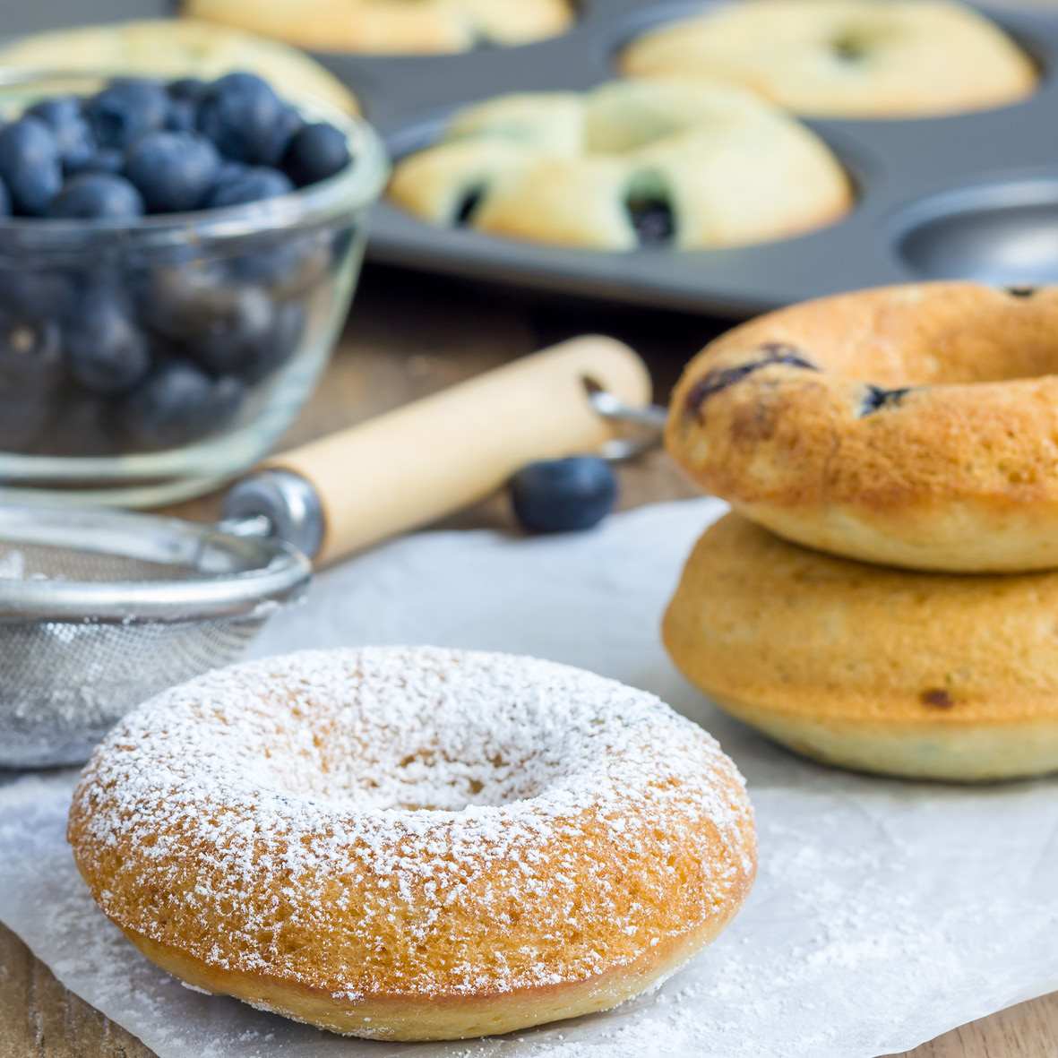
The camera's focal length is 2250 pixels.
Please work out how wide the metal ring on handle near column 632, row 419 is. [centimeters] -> About 1.4 cm.
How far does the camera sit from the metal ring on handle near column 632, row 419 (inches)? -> 14.8 in, roughly.
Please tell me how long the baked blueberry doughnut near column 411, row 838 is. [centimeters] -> It measures roughly 7.6 cm.
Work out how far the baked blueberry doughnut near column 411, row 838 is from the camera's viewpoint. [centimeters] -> 24.8 cm.
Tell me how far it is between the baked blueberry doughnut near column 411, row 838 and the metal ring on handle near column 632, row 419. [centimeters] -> 14.2 cm or so.
